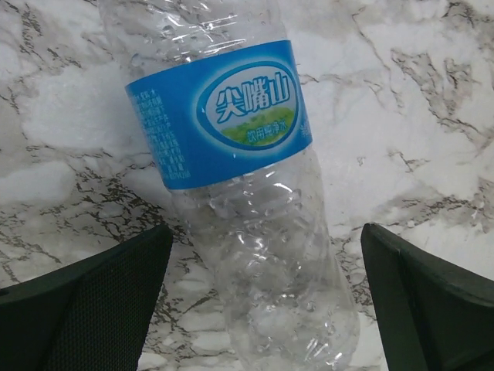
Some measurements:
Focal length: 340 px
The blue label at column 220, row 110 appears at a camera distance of 10.6 cm.
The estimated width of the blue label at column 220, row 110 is 3.8 cm.
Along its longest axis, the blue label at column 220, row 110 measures 5.6 cm.
